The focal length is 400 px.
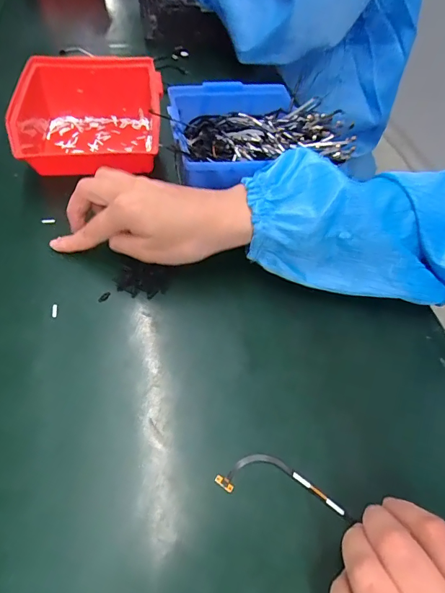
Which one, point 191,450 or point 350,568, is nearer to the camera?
point 350,568

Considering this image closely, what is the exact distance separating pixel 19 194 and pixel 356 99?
542mm

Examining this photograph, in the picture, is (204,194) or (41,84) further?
(41,84)

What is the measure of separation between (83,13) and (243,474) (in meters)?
0.802

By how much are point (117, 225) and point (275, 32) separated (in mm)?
331

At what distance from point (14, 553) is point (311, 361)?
200mm

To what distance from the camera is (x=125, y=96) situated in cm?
41.5

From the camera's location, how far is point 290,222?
27.2cm

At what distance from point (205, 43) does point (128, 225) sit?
0.399 meters

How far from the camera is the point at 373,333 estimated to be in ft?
0.978

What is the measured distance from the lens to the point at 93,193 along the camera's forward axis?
29.9 centimetres

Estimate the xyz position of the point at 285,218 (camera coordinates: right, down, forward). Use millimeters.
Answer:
(42, -53, 273)

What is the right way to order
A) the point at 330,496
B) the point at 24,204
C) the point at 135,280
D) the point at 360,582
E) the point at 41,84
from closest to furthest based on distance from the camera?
the point at 360,582 → the point at 330,496 → the point at 135,280 → the point at 24,204 → the point at 41,84

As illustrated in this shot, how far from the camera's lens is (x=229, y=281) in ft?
1.021

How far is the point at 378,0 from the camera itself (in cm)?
51.5

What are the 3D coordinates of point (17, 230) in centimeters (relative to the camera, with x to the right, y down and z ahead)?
(-17.2, -5.6, 32.8)

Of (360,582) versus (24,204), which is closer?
(360,582)

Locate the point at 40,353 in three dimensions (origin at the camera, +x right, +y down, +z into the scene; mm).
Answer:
(-122, 38, 268)

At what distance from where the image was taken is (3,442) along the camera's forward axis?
0.239m

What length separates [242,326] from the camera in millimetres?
294

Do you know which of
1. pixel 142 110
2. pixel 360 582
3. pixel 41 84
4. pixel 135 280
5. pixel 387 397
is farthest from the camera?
pixel 142 110

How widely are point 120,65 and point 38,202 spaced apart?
167 mm

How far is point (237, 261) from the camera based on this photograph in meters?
0.316
